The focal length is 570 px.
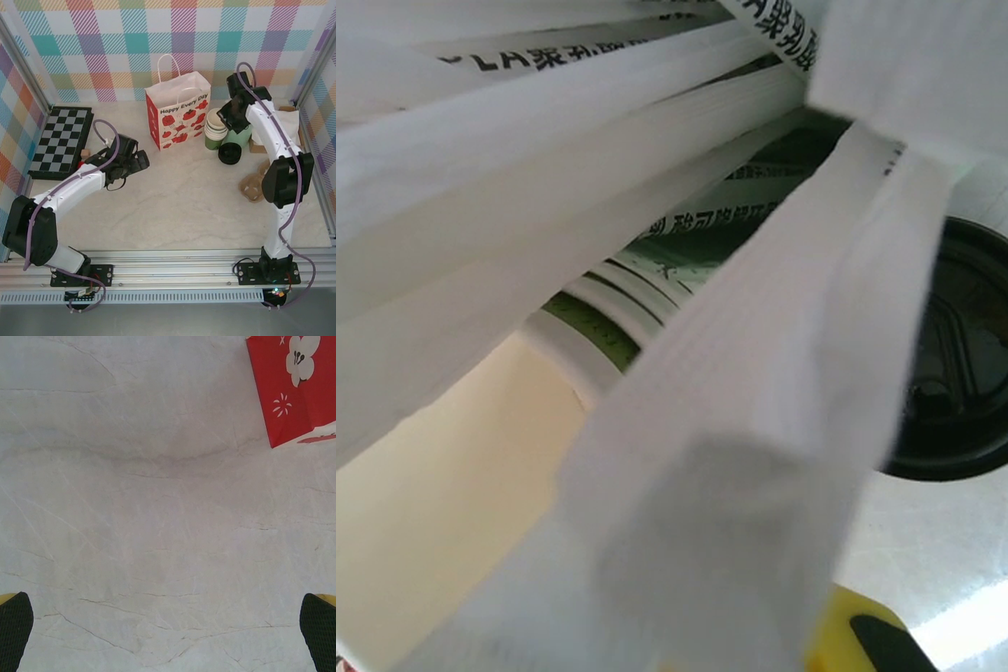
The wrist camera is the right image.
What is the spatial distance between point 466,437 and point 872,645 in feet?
0.384

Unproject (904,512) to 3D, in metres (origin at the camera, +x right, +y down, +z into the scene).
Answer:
(0.103, 0.078, 0.253)

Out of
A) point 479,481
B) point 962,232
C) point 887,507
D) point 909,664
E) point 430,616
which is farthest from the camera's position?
point 887,507

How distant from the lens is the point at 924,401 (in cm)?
21.4

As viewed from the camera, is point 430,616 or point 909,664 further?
point 430,616

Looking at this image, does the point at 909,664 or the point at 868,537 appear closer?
the point at 909,664

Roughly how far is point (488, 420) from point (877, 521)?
7.37 inches

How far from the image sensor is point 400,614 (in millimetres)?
120

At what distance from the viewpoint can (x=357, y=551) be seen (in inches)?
4.74

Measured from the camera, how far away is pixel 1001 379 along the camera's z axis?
20.0cm

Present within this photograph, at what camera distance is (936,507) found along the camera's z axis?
247 millimetres

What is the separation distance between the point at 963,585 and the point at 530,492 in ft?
0.671

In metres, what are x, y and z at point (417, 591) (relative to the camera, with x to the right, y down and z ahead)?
(-0.057, 0.058, 0.125)

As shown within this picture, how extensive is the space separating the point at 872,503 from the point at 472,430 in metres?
0.186

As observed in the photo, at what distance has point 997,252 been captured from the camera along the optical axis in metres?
0.186

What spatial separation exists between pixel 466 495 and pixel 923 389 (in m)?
0.164

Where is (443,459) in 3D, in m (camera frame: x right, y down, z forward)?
(-0.058, 0.031, 0.143)

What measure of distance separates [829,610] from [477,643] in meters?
0.041

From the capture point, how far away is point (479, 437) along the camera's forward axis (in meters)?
0.152

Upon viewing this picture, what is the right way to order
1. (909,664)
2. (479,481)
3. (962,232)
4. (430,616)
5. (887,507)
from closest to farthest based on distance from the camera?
(909,664)
(430,616)
(479,481)
(962,232)
(887,507)

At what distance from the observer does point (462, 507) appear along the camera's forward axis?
0.470ft

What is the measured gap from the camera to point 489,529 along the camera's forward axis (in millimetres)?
144

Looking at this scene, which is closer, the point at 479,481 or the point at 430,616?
the point at 430,616
